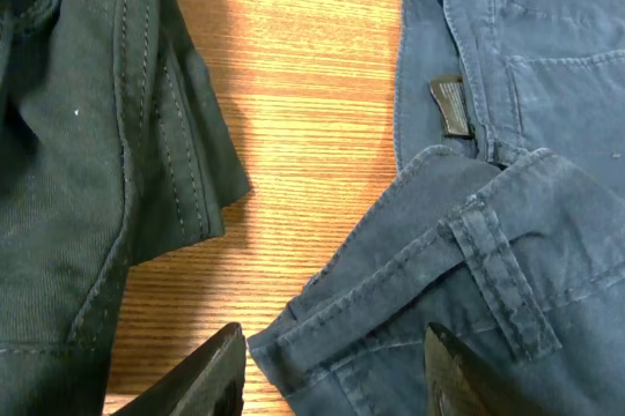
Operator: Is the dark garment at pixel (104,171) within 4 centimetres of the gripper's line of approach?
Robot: No
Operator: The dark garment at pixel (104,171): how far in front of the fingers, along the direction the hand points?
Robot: 2 centimetres
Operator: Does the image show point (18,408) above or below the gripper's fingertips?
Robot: Below
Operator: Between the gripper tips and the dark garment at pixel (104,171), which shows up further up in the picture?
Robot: The dark garment at pixel (104,171)
